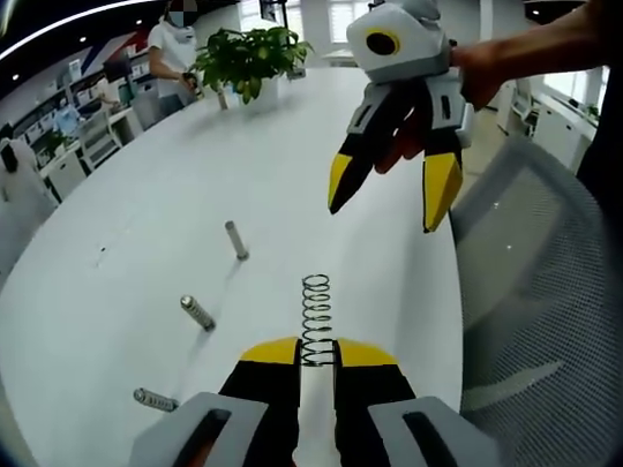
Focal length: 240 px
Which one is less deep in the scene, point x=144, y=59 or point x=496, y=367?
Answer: Point x=496, y=367
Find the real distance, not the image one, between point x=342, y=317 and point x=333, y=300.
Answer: 0.022m
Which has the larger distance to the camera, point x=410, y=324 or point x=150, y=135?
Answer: Point x=150, y=135
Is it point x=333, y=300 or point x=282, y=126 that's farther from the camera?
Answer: Point x=282, y=126
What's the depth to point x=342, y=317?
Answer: 0.237m
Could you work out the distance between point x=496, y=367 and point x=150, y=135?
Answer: 1.248m
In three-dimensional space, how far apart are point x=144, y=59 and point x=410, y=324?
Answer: 6.059m
